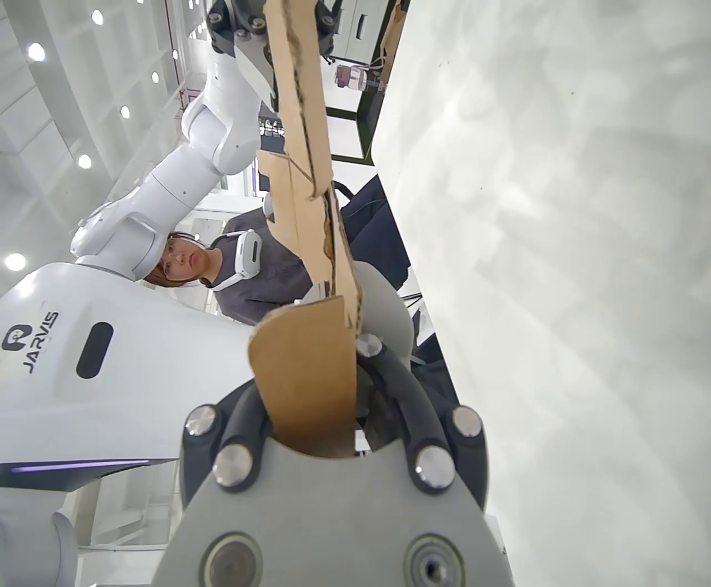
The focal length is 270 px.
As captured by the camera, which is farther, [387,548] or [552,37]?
[552,37]

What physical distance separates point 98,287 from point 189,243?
1.747ft

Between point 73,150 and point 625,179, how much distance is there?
5.98 m

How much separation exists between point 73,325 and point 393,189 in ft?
1.73

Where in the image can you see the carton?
[310, 233]

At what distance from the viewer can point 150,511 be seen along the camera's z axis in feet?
10.21

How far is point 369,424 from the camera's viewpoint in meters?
0.09

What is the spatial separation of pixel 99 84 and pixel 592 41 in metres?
6.39

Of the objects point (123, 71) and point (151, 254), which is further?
point (123, 71)

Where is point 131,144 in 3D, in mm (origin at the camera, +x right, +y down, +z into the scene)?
(-4141, -2532, 4885)

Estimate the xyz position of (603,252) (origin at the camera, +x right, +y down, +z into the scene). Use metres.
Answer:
(0.184, -0.017, 0.174)

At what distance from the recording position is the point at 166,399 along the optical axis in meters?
0.32

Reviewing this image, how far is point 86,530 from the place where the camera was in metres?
2.58

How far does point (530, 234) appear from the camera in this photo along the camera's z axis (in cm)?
23.5

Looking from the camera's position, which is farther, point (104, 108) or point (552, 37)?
point (104, 108)

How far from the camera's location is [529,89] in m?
0.23

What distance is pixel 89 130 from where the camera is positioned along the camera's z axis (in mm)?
3947

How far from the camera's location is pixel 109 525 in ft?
9.11
